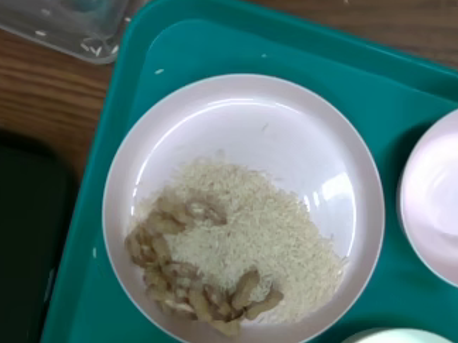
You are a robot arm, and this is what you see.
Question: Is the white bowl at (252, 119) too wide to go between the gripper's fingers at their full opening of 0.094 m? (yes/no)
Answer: Yes.

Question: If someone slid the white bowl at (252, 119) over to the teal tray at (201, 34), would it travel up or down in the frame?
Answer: up

